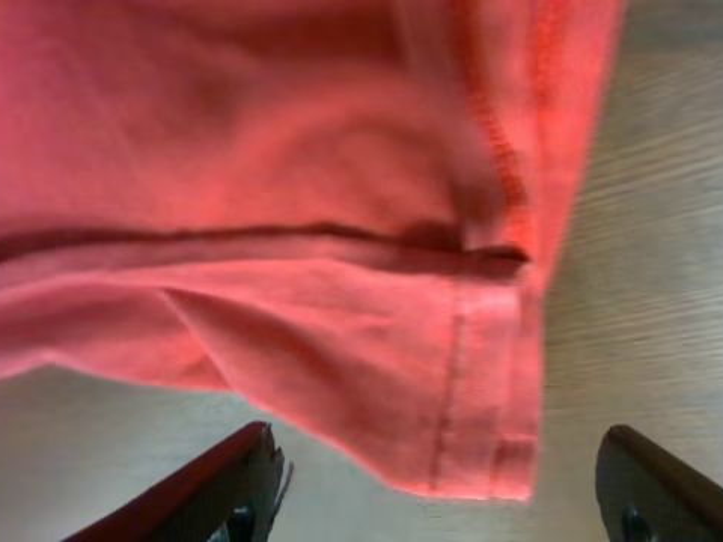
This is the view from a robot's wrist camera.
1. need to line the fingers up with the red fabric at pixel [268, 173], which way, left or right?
Left
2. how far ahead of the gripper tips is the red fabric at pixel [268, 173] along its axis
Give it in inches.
3.5in
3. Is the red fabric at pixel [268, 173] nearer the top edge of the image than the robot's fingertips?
Yes
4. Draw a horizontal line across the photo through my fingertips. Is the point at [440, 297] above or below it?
Above
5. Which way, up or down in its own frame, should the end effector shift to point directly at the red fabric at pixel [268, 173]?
Up
